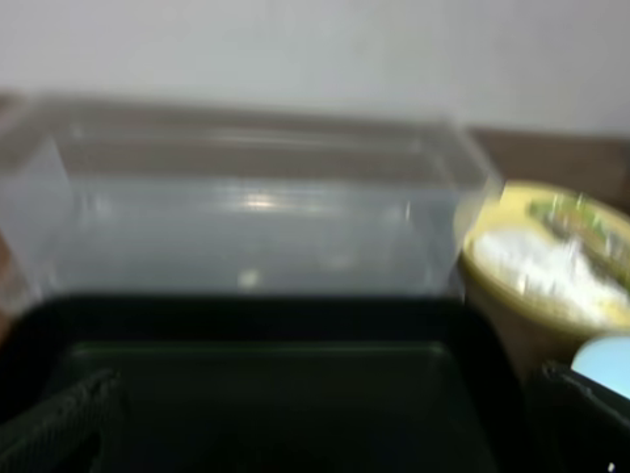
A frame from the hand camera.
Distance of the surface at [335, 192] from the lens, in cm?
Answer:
24.7 cm or so.
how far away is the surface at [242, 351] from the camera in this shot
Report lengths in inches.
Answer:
Around 10.7 in.
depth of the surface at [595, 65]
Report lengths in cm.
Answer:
The camera is 54.9 cm from the surface at [595, 65].
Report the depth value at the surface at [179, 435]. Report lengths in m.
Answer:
Roughly 0.227 m.
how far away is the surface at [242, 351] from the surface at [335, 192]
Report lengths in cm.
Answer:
Somewhere around 11.7 cm.
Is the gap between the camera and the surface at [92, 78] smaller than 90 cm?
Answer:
yes
